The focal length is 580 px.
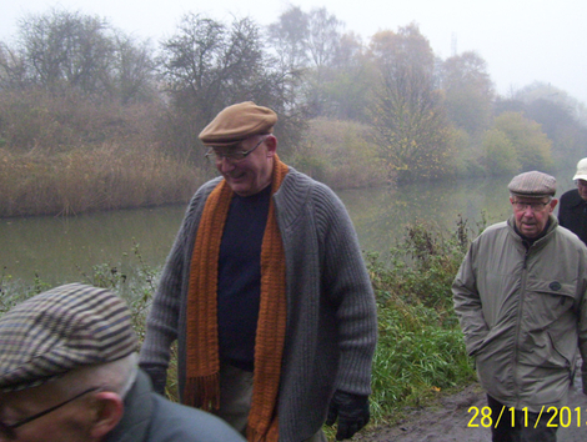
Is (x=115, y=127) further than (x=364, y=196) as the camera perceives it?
Yes

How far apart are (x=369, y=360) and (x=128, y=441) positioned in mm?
1288

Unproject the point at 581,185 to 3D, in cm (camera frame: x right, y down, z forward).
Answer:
(233, -29, 482)

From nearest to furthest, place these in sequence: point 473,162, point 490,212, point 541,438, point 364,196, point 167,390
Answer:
point 541,438 < point 167,390 < point 490,212 < point 364,196 < point 473,162

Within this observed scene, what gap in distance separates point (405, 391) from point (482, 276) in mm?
2092

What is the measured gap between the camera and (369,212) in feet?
62.5

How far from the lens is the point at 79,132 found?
29.3 metres

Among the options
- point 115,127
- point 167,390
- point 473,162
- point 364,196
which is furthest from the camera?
point 473,162

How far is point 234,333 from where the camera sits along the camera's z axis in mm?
2280

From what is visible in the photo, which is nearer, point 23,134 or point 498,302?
point 498,302

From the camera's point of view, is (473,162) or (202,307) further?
(473,162)

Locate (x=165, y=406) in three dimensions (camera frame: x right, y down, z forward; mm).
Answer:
(-266, 385, 1202)

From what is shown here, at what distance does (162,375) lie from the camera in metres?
2.37

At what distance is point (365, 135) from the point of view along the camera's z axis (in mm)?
34679

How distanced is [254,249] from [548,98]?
65.7 metres

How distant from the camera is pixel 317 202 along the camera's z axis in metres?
2.33

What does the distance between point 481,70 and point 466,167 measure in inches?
1112

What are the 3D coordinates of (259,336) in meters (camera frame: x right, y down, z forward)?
(-0.13, 0.43, 2.18)

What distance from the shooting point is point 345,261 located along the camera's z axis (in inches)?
90.8

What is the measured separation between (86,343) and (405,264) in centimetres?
750

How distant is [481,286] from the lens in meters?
3.24

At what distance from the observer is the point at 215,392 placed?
90.0 inches

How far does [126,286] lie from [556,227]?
17.9 feet
